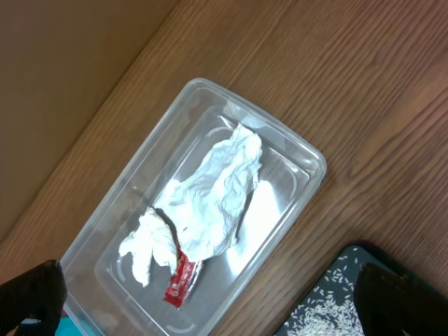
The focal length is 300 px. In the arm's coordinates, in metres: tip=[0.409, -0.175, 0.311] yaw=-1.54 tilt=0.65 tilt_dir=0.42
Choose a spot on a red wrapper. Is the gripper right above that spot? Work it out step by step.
Red wrapper: at (185, 276)
Going straight down, the gripper lands at: (276, 232)
Offset right in the image: about -0.114 m
Offset up in the image: about -0.058 m
Image right, in the arm's axes = (cos(yaw), sin(yaw)) = (cos(-1.54), sin(-1.54)) = (0.031, -1.000)
Image up, in the arm's axes = (-sin(yaw), cos(yaw)) = (1.000, 0.031)
Move = offset right * image right + offset up * image up = -0.114 * (0.031, -1.000) + (-0.058) * (1.000, 0.031) = (-0.062, 0.112) m
Target = tip + move = (0.409, -0.175) + (-0.062, 0.112) = (0.347, -0.063) m
Distance to move = sqrt((-0.062)^2 + 0.112^2) = 0.128 m
Lined up (within 0.02 m)? 0.128 >= 0.02, so no
